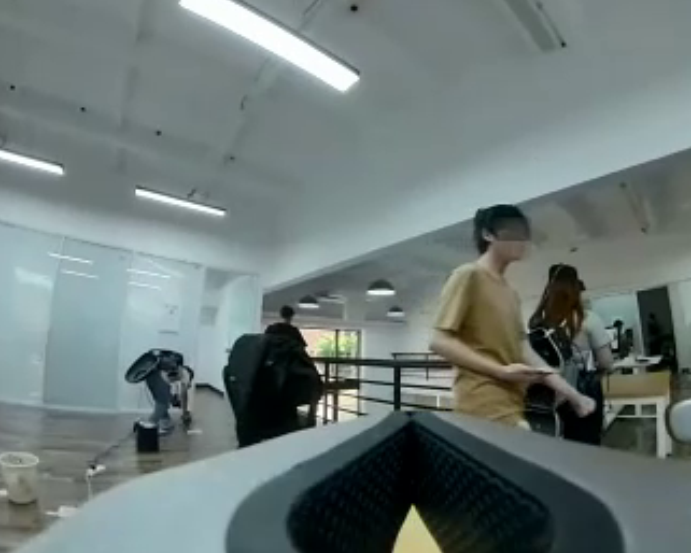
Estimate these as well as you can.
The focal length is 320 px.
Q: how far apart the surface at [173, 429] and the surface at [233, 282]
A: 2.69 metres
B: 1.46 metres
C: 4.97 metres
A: A: 2.69 metres
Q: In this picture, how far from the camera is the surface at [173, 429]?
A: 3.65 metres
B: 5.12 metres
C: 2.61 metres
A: A: 3.65 metres
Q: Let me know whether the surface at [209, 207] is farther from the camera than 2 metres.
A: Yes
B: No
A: A: Yes
